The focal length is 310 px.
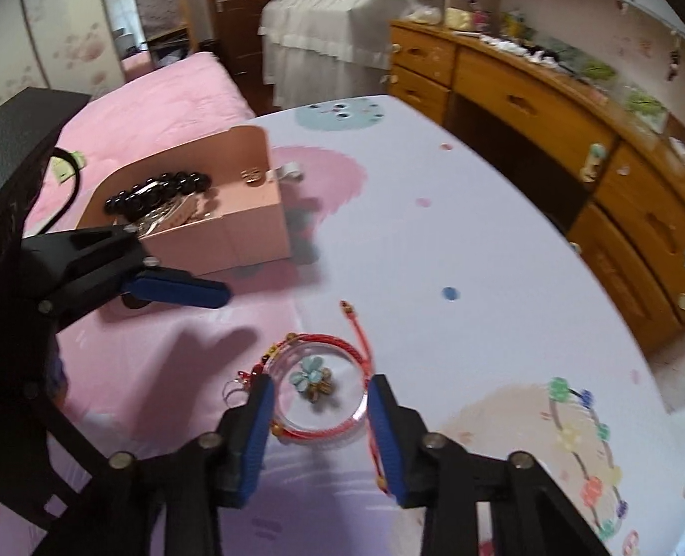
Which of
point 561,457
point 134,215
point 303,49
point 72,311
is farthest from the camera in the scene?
point 303,49

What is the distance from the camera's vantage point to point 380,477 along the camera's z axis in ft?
0.42

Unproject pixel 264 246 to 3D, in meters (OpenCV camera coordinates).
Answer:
(-0.051, -0.021, 0.196)

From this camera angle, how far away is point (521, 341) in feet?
0.56

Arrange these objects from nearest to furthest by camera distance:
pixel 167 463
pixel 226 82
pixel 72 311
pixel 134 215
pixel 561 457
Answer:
pixel 167 463
pixel 72 311
pixel 561 457
pixel 134 215
pixel 226 82

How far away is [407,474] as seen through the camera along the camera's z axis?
2.73 inches

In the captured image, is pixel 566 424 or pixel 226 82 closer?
pixel 566 424

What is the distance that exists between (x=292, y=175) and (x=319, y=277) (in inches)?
3.46

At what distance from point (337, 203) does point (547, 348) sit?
19.4 cm

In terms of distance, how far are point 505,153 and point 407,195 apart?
33.81 inches

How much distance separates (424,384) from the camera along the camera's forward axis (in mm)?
158

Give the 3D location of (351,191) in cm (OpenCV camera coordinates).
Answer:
(0.8, -7.4, 25.5)

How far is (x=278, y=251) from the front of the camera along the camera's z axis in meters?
0.20

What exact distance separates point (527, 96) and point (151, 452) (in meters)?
0.84

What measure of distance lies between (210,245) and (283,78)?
72.28 inches

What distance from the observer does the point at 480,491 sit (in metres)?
0.06

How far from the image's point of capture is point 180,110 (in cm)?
73.9

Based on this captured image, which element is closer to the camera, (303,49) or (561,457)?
(561,457)

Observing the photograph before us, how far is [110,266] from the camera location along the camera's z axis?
4.58 inches

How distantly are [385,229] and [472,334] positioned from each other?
3.96 inches

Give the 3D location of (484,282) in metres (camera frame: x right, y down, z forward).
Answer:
(0.100, 0.002, 0.199)

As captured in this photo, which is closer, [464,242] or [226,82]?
[464,242]

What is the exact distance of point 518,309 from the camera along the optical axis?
0.610 feet
